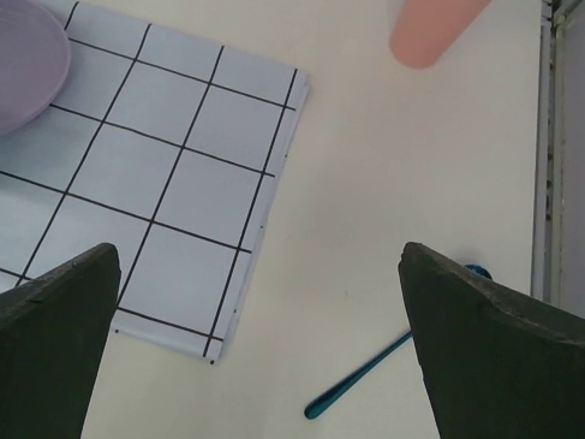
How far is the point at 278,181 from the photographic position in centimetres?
46.0

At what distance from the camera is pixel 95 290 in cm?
12.5

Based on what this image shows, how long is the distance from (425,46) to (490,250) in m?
0.228

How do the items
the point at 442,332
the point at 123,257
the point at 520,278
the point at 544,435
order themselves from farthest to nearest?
the point at 520,278
the point at 123,257
the point at 442,332
the point at 544,435

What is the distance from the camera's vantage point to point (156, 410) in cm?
36.8

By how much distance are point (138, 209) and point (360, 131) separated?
243 millimetres

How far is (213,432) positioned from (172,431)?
3.2 cm

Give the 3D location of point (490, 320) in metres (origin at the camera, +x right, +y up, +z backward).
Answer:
(0.039, -0.020, -0.095)

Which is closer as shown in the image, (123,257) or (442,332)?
(442,332)

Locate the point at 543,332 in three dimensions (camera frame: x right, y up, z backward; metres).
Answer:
(0.043, -0.019, -0.083)

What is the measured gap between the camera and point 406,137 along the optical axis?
0.510m

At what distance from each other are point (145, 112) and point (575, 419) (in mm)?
453

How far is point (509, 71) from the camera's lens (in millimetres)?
578

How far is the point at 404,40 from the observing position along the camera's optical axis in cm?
52.1

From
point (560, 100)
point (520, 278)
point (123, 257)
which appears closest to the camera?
point (123, 257)

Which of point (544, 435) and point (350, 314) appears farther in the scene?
point (350, 314)

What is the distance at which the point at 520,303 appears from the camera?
98 millimetres

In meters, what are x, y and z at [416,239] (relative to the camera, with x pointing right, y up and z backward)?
(0.120, -0.019, -0.468)

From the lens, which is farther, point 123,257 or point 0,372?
point 123,257

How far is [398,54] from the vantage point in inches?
21.40

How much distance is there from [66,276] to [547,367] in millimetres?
100

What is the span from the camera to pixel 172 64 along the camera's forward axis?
48.5cm

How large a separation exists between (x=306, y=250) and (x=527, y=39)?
42.2cm
